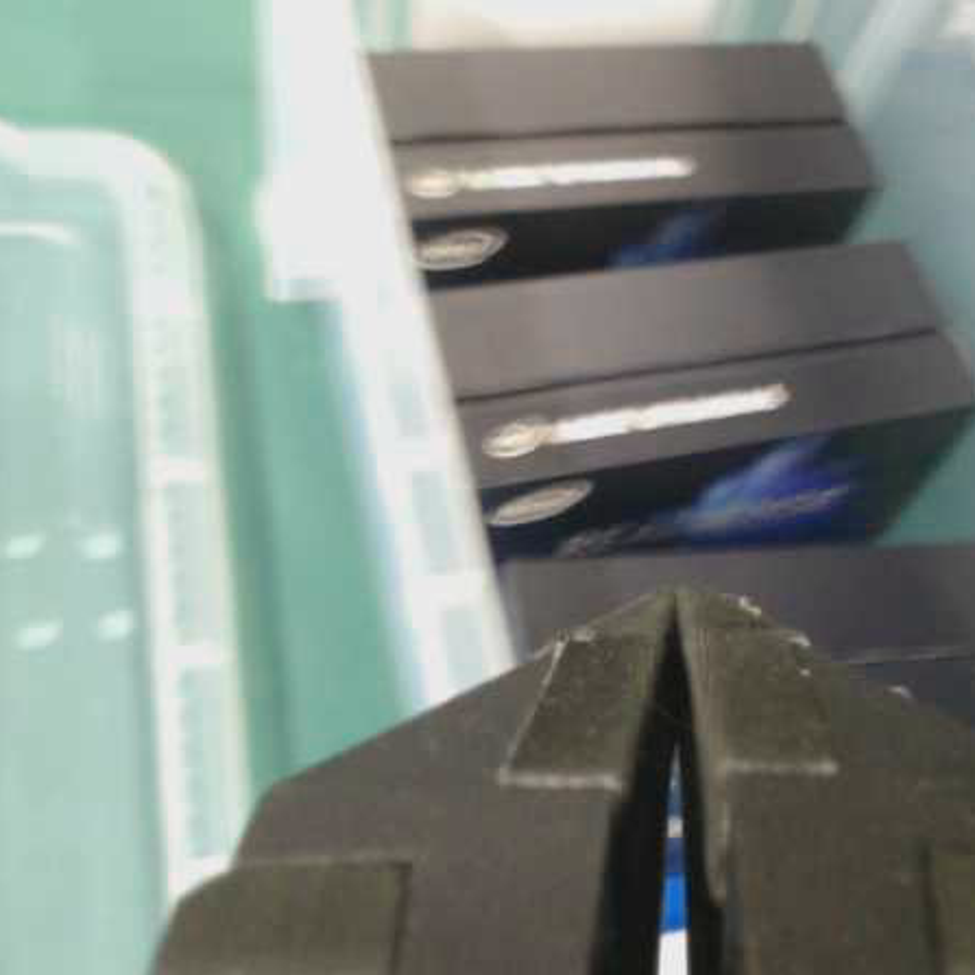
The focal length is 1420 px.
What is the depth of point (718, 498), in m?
0.379
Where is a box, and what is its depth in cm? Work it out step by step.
Pixel: (544, 162)
Opposite edges: (398, 168), (865, 156)
Size in the image = sqrt((865 - 398)**2 + (168 - 156)**2) = 467 px
Physical size ~ 13.3 cm
Distance = focal length * physical size / size in the image = 1420 * 13.3 / 467 = 40.4 cm
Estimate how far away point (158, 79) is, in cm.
51.2
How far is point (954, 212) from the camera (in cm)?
39.2
